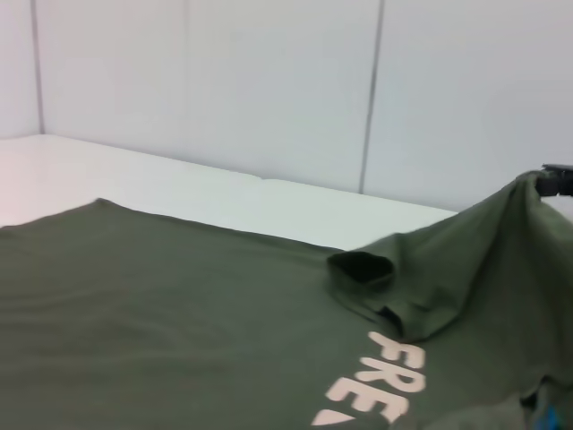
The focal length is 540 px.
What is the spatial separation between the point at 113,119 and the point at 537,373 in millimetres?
983

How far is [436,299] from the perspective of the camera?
1.715 ft

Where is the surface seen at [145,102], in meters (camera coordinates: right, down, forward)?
(-0.277, -0.239, 1.127)

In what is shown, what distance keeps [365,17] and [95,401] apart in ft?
2.436

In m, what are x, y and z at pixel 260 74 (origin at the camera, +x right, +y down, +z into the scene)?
(-0.035, -0.263, 1.001)

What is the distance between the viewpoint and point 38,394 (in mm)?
368

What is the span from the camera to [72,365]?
1.326 feet

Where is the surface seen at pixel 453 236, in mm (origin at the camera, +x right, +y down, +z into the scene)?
(166, 18, 525)

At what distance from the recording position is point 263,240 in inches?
26.40

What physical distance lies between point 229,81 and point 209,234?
0.435 meters

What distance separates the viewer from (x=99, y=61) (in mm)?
1143

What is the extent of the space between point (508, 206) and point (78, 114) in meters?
0.982

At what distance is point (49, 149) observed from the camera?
1.113 m

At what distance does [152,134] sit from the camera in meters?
1.143

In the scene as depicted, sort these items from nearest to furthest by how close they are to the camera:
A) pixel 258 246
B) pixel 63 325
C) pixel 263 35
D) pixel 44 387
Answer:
1. pixel 44 387
2. pixel 63 325
3. pixel 258 246
4. pixel 263 35

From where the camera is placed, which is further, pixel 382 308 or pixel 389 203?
pixel 389 203

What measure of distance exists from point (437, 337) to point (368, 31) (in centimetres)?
58.5

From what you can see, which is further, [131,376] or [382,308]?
[382,308]

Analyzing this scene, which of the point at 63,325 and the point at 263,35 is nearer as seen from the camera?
the point at 63,325

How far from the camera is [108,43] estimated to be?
1121 mm

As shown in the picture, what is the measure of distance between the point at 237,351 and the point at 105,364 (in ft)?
0.327

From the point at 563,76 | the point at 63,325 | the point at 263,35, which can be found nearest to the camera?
the point at 63,325

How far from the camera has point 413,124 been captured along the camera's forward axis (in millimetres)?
907
